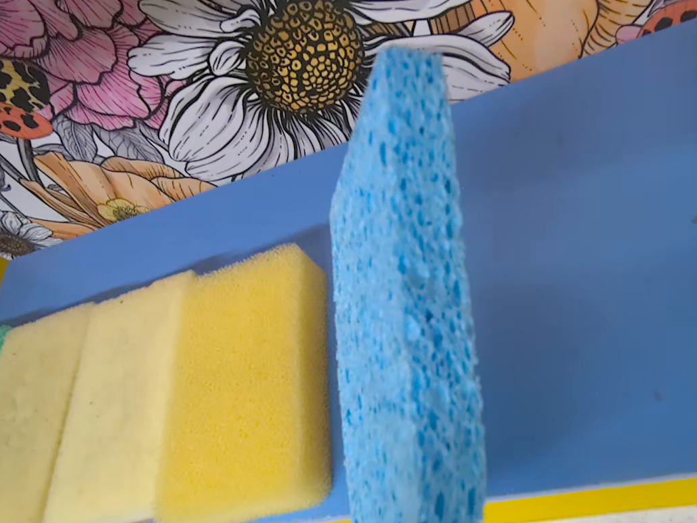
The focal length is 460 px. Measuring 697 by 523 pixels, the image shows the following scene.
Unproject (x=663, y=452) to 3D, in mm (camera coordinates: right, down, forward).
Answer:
(108, 61, 133)

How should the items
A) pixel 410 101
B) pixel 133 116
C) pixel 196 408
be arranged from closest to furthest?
pixel 410 101 < pixel 196 408 < pixel 133 116

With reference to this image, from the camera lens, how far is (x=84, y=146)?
491 millimetres

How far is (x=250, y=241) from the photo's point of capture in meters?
0.287

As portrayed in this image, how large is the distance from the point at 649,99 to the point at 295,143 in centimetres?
31.9

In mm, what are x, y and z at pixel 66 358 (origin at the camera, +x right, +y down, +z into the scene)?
(-149, 52, 279)

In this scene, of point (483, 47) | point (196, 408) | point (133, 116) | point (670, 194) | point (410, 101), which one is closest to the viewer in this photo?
point (410, 101)

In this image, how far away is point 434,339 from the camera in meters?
0.081

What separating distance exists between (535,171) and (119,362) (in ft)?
0.747

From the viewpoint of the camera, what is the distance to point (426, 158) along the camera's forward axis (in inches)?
3.61

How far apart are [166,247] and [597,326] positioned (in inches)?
10.42

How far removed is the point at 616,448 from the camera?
14.1 cm

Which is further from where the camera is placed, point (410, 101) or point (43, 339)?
point (43, 339)

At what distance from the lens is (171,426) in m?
0.213

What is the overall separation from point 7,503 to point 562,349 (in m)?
0.272

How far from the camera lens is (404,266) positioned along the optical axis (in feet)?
0.280

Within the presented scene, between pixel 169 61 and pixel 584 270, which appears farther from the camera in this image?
pixel 169 61

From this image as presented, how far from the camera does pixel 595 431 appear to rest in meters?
0.147

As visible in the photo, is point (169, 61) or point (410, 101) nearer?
point (410, 101)

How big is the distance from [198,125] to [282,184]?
194mm

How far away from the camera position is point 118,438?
22.9cm

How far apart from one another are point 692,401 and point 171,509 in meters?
0.205

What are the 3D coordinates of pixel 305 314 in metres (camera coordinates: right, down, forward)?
(-0.017, 0.023, 0.210)
